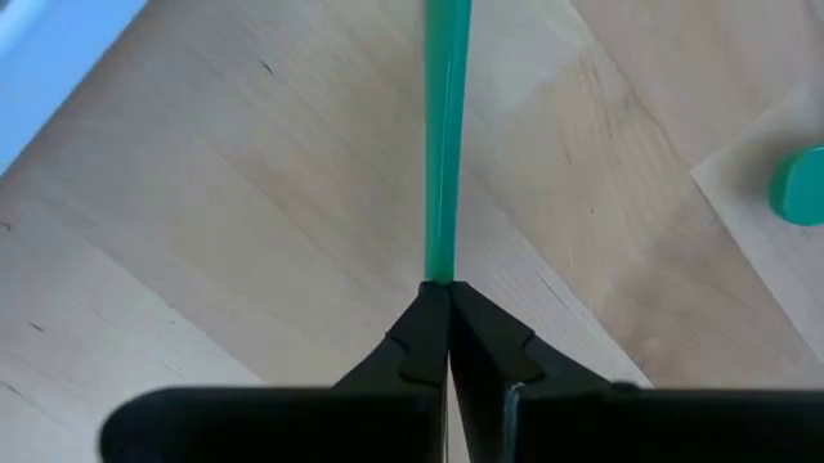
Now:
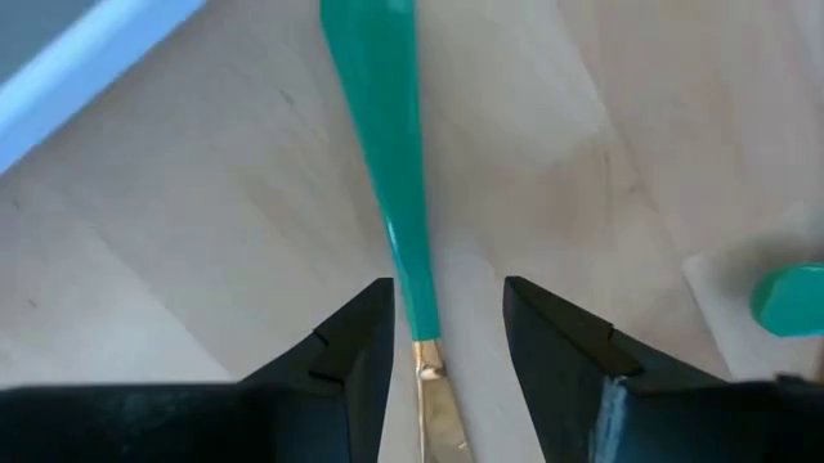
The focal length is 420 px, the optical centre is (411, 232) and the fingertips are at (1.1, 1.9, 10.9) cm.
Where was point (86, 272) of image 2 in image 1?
[90, 286]
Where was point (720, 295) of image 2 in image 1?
[736, 196]
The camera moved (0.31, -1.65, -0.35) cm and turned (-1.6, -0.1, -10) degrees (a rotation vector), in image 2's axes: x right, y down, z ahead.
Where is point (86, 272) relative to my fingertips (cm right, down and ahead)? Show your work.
Same point in image 1: (90, 286)
Lens distortion: small
With the camera's turn undone = (90, 286) rotated by (1.6, 0.1, 10) degrees = (88, 218)
Disparity in y = 218 - 272 = -54 px
Pixels from centre = 218 - 232 = -14 px
Depth = (focal length * move down - pixels from centre * move ahead) / disparity = (420 * (-1.65) - (-14) * (-0.35)) / (-54) = (-693 - 4.9) / (-54) = -697.9 / (-54) = 12.9 cm
Right of the camera = (x - centre x) * depth / focal length = (86 - 411) * 12.9 / 420 = -10.0 cm
Down from the camera = (y - centre y) * depth / focal length = (272 - 232) * 12.9 / 420 = 1.2 cm
From the fingertips = (right, down, depth) - fingertips = (-10.0, 1.2, 12.9) - (1.1, 1.9, 10.9) = (-11.1, -0.7, 2.0) cm
Between the fingers? no
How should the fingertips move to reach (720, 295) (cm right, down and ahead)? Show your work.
Same point in image 1: (736, 196)
Lens distortion: small
With the camera's turn undone = (736, 196) rotated by (1.6, 0.1, 10) degrees = (740, 241)
Disparity in y = 241 - 295 = -54 px
Pixels from centre = 241 - 232 = 9 px
Depth = (focal length * move down - pixels from centre * move ahead) / disparity = (420 * (-1.65) - 9 * (-0.35)) / (-54) = (-693 - (-3.15)) / (-54) = -689.85 / (-54) = 12.8 cm
Right of the camera = (x - centre x) * depth / focal length = (720 - 411) * 12.8 / 420 = 9.4 cm
Down from the camera = (y - centre y) * depth / focal length = (295 - 232) * 12.8 / 420 = 1.9 cm
From the fingertips = (right, down, depth) - fingertips = (9.4, 1.9, 12.8) - (1.1, 1.9, 10.9) = (8.3, 0.0, 1.9) cm
Between the fingers? no
